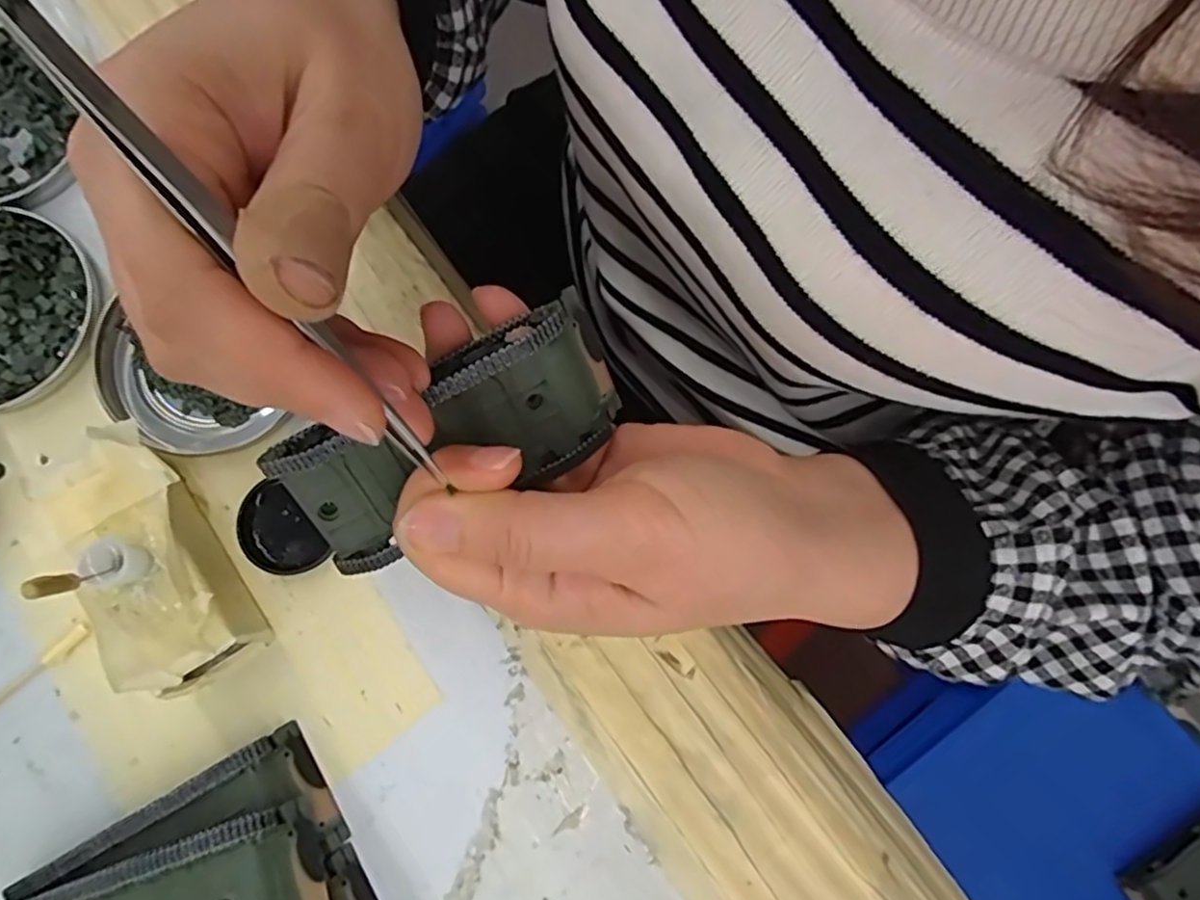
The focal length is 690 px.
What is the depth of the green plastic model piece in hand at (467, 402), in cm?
19.5
